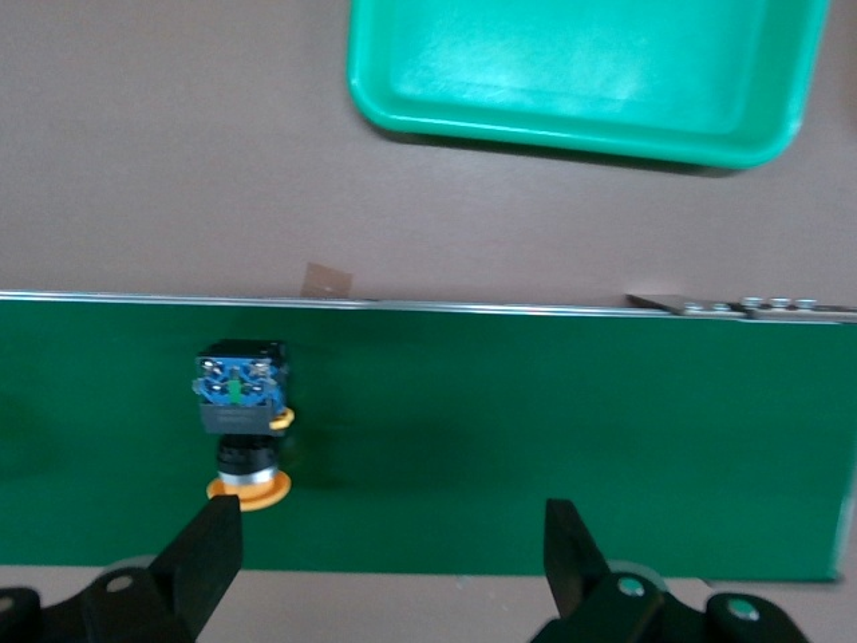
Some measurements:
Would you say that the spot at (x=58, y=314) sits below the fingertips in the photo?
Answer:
No.
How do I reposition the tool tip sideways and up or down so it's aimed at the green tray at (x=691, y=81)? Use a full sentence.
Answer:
To center the green tray at (x=691, y=81) on the tool axis, the gripper moves 16.4 cm right and 18.5 cm up.
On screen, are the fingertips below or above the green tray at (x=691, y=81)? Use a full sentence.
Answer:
In the shot, the fingertips are below the green tray at (x=691, y=81).
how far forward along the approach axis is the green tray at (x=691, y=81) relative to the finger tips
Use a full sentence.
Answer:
Ignoring sideways offset, the green tray at (x=691, y=81) is ahead of the fingertips along the approach axis by 15.8 cm.
